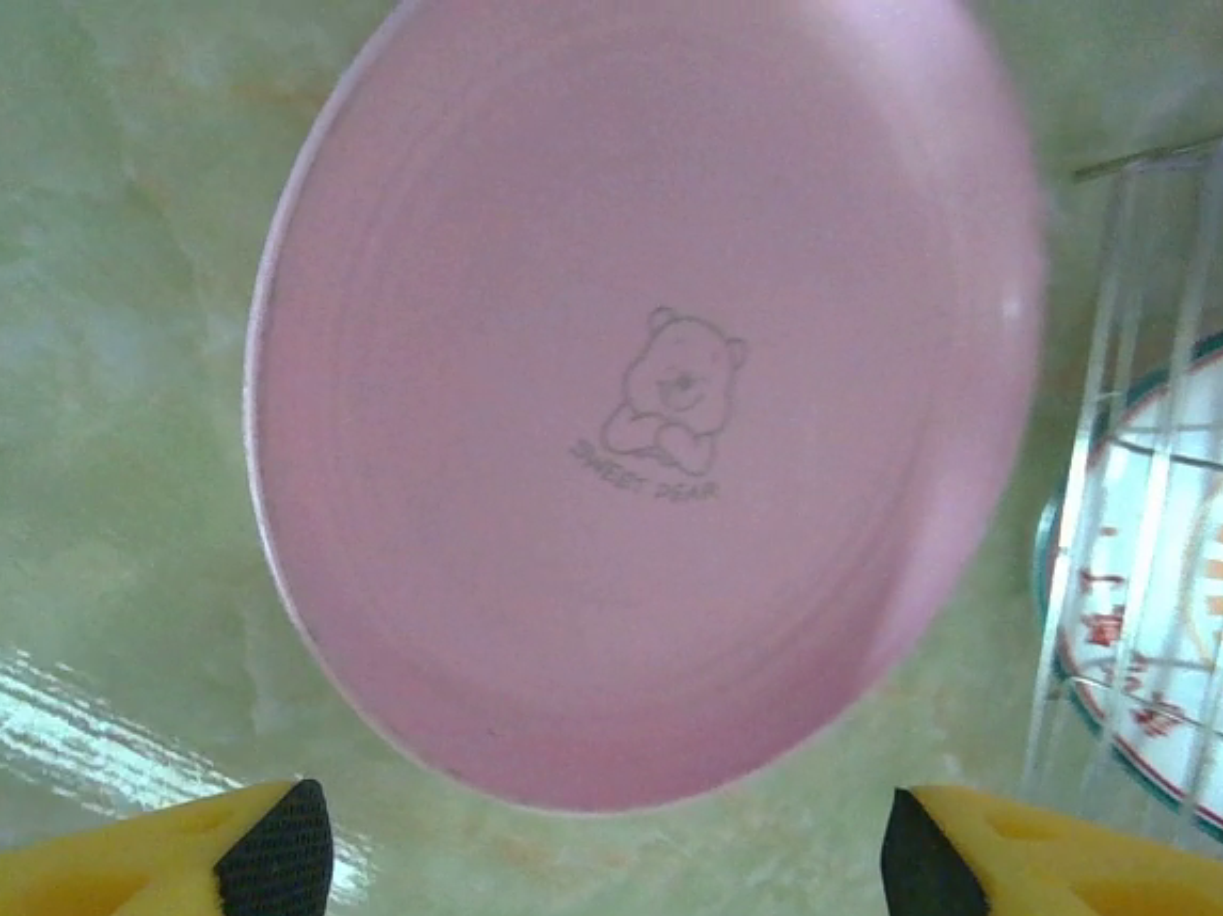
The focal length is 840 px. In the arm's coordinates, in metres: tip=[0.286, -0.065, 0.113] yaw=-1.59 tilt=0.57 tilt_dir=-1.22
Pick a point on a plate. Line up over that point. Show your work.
Plate: pixel (643, 346)
Going straight down, the gripper lands at: (367, 524)
Offset right in the image ≈ 0.067 m
Offset up in the image ≈ 0.034 m
Image right, in the arm's axes = (cos(yaw), sin(yaw)) = (cos(-1.59), sin(-1.59)) = (-0.019, -1.000)
Image up, in the arm's axes = (-sin(yaw), cos(yaw)) = (1.000, -0.019)
Move = offset right × image right + offset up × image up = 0.067 × (-0.019, -1.000) + 0.034 × (1.000, -0.019) = (0.033, -0.068) m
New position = tip + move = (0.286, -0.065) + (0.033, -0.068) = (0.319, -0.133) m
Length of the move = √(0.033² + (-0.068)²) = 0.076 m
Lined up before the move (within 0.02 m)? 0.076 ≥ 0.02, so no
